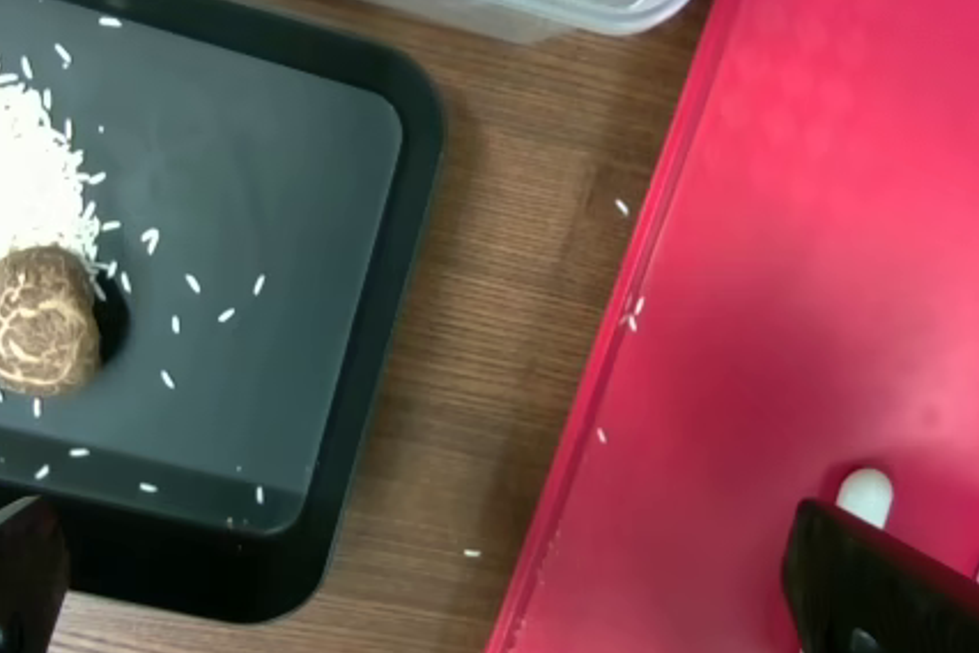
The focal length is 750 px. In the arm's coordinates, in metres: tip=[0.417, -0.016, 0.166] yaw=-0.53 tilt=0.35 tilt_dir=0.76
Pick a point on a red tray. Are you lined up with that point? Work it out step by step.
Red tray: at (892, 281)
Going straight down, the gripper lands at: (379, 316)
Error right in the image ≈ 0.199 m
Error up in the image ≈ 0.010 m
Image right, in the arm's axes = (cos(yaw), sin(yaw)) = (cos(-0.53), sin(-0.53)) = (0.863, -0.506)
Image up, in the arm's axes = (-sin(yaw), cos(yaw)) = (0.506, 0.863)
Move = error right × image right + error up × image up = 0.199 × (0.863, -0.506) + 0.010 × (0.506, 0.863) = (0.177, -0.092) m
New position = tip + move = (0.417, -0.016) + (0.177, -0.092) = (0.594, -0.108) m
Length of the move = √(0.177² + (-0.092)²) = 0.199 m
Lined up (within 0.02 m)? 0.199 ≥ 0.02, so no
